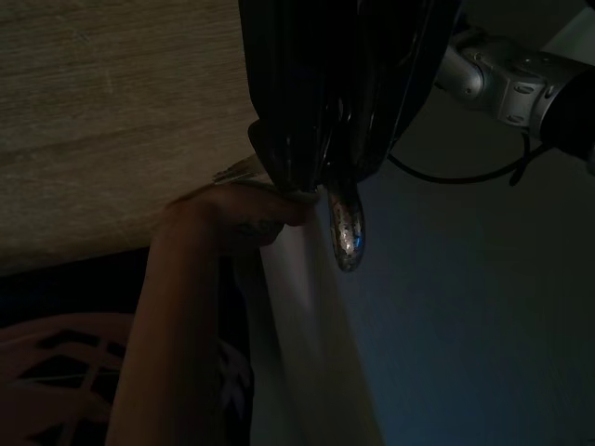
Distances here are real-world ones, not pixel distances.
The vector from the spot at pixel (99, 191) to the spot at pixel (369, 104) has a length of 10.3 inches.
The z-distance from the camera to the spot at pixel (205, 17) is 7.0 inches.
From the look of it, the spot at pixel (96, 33) is 6.8 inches from the camera.
The range from the camera to the spot at pixel (369, 104) is 2.8 inches.
The distance from the camera to the spot at pixel (38, 203) is 10.8 inches.
In the comparison between the spot at pixel (99, 191) and the spot at pixel (58, 85), the closer to the camera is the spot at pixel (58, 85).
